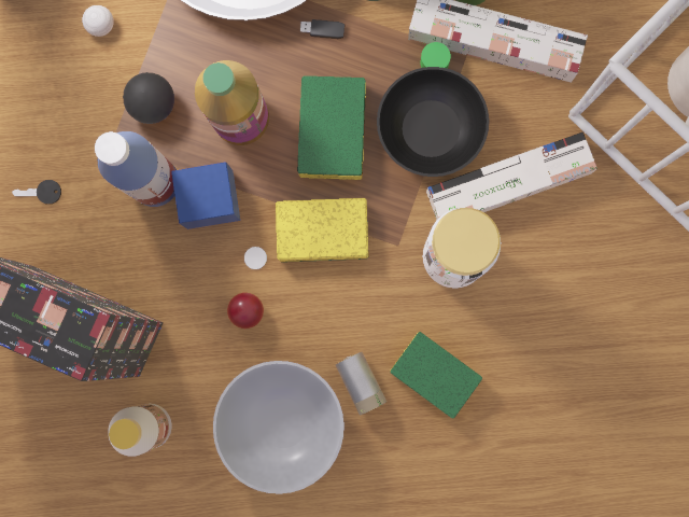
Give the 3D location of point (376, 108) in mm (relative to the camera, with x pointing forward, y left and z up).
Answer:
(1117, -36, 171)

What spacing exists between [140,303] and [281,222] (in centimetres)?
18.5

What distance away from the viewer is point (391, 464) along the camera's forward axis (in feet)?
3.54

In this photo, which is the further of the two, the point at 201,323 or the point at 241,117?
the point at 201,323

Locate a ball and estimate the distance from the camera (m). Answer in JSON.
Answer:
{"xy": [244, 310], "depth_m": 1.060}

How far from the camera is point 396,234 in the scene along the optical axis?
3.616 feet

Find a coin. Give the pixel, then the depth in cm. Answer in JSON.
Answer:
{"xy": [255, 257], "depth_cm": 110.3}

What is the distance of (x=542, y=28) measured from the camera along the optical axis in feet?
3.54

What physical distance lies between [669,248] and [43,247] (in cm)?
70.1

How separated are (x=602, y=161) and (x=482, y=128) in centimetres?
14.3

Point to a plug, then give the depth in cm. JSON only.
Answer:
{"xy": [323, 28], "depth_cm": 112.1}

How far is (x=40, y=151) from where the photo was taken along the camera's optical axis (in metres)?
1.13

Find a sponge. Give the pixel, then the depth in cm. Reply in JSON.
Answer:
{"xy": [332, 127], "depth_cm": 108.6}

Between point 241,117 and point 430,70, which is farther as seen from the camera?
point 430,70

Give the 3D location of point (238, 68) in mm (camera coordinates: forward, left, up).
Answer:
(999, 108, 193)

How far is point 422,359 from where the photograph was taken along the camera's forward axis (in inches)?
41.84

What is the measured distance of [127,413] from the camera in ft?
3.30

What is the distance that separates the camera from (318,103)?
108.9cm

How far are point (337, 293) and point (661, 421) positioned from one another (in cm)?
38.1

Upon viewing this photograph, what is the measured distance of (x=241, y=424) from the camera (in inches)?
42.32
